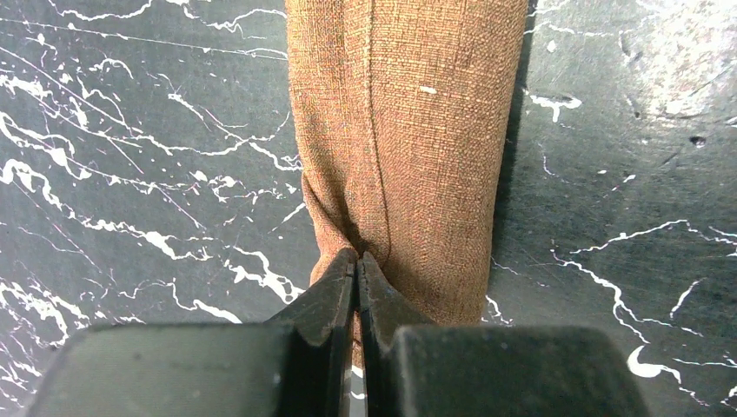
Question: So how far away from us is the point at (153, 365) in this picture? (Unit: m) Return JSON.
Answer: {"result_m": 0.031}

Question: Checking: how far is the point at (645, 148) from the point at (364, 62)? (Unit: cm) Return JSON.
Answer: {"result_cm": 10.2}

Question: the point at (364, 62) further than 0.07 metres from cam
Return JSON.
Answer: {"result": true}

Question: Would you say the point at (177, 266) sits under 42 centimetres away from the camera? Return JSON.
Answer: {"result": true}

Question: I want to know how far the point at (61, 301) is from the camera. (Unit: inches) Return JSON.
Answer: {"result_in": 13.4}

